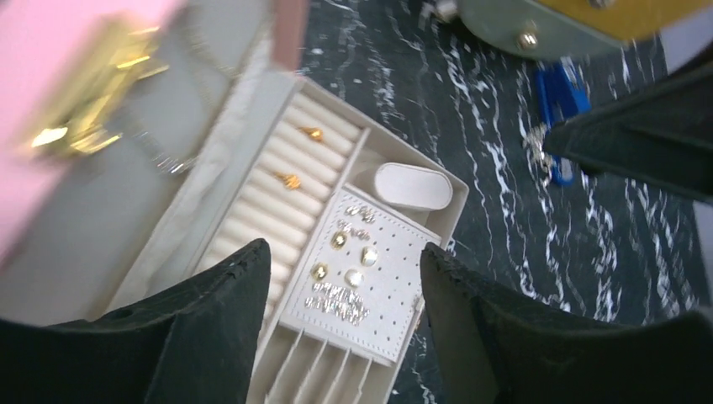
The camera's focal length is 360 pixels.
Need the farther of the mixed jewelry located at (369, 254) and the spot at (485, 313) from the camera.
mixed jewelry located at (369, 254)

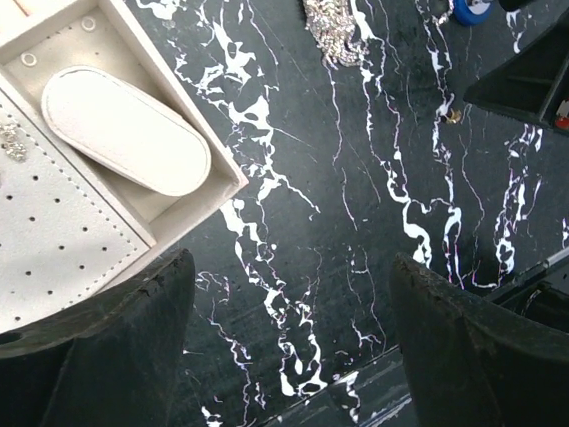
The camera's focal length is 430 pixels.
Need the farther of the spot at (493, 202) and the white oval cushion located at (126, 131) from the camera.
spot at (493, 202)

